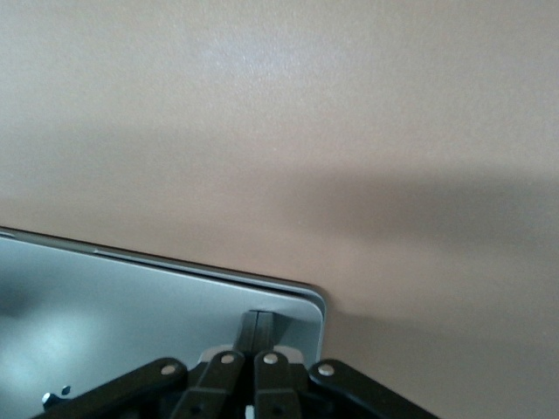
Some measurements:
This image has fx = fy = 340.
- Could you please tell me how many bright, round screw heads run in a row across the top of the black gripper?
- Four
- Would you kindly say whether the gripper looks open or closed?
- It looks closed
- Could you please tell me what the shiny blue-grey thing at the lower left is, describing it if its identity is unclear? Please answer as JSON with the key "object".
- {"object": "a smooth, flat metallic-looking item with a rounded corner and a thin rim; its exact identity is unclear"}
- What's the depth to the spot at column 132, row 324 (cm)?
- 18.6 cm
